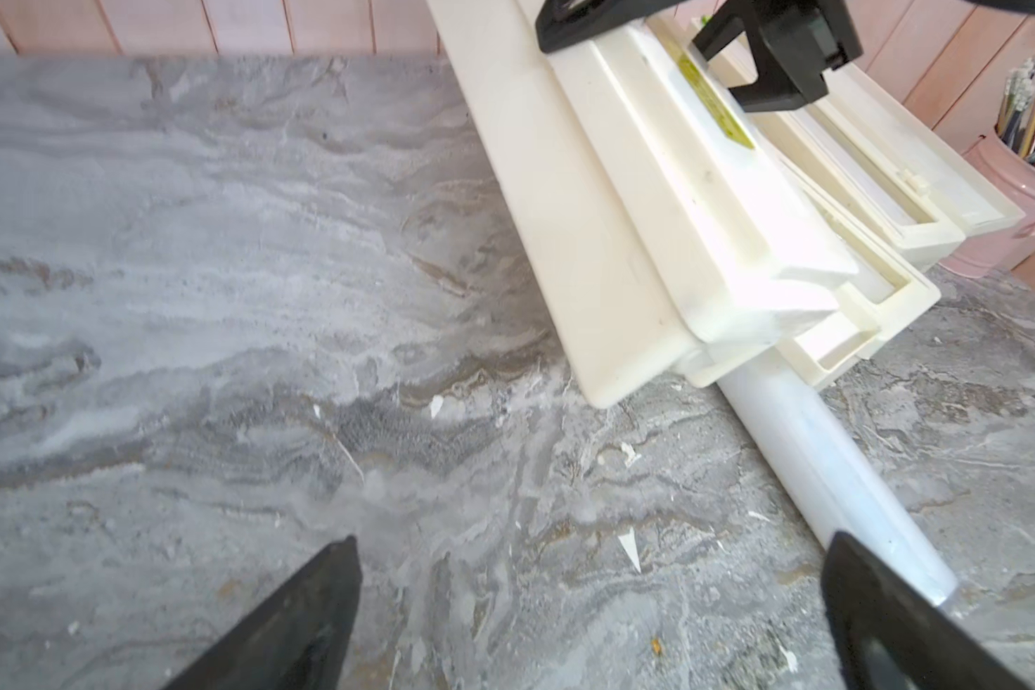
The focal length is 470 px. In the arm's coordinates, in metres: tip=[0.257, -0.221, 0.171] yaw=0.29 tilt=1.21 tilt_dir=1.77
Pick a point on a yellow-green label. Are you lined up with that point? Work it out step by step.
Yellow-green label: pixel (692, 74)
Spot straight below the gripper: (505, 659)
Gap right in the image ≈ 0.036 m
Gap up in the image ≈ 0.156 m
Image right, in the arm's axes = (cos(yaw), sin(yaw)) = (cos(0.29), sin(0.29)) = (0.958, 0.286)
Image up, in the arm's axes = (-sin(yaw), cos(yaw)) = (-0.286, 0.958)
Move = gap right × image right + gap up × image up = 0.036 × (0.958, 0.286) + 0.156 × (-0.286, 0.958) = (-0.010, 0.160) m
New position = tip + move = (0.257, -0.221) + (-0.010, 0.160) = (0.247, -0.061) m
Distance to move = √((-0.010)² + 0.160²) = 0.160 m
Lined up (within 0.02 m)? 0.160 ≥ 0.02, so no
